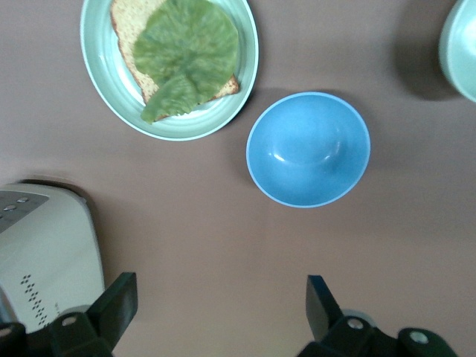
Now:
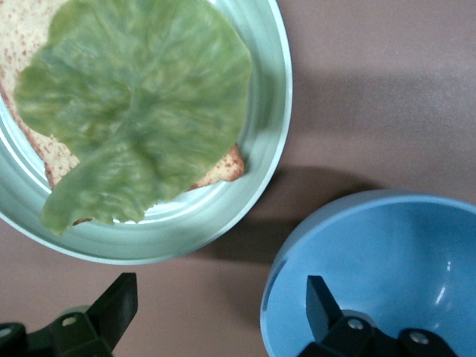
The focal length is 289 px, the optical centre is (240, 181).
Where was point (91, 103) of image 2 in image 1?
[166, 57]
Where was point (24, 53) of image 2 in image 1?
[132, 34]
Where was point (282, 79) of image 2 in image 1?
[253, 41]
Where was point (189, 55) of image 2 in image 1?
[210, 32]
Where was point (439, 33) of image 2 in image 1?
[333, 14]
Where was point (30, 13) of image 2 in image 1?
[136, 14]
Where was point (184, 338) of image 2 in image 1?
[210, 192]
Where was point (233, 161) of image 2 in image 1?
[232, 83]
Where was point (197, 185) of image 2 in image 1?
[215, 97]
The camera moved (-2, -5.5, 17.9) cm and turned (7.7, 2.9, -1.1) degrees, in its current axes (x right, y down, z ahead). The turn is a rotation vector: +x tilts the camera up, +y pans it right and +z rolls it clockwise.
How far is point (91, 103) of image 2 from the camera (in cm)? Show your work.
Same point in image 1: (166, 57)
Lens distortion: small
With the camera's turn undone = (166, 57) rotated by (-7.7, -2.9, 1.1) degrees = (156, 98)
Shift in x = 156 - 91 = 65 px
Pixels from centre = 156 - 240 = -84 px
Depth = (focal length * move right - pixels from centre * move ahead) / shift = (289 * (-2) - (-84) * 17.9) / 65 = (-578 - (-1503.6)) / 65 = 925.6 / 65 = 14.2 cm
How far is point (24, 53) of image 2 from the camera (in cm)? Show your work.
Same point in image 1: (132, 34)
Lens distortion: small
With the camera's turn undone = (132, 34) rotated by (-7.7, -2.9, 1.1) degrees = (124, 76)
Shift in x = 124 - 24 = 100 px
Pixels from centre = 124 - 240 = -116 px
Depth = (focal length * move right - pixels from centre * move ahead) / shift = (289 * (-2) - (-116) * 17.9) / 100 = (-578 - (-2076.4)) / 100 = 1498.4 / 100 = 15.0 cm
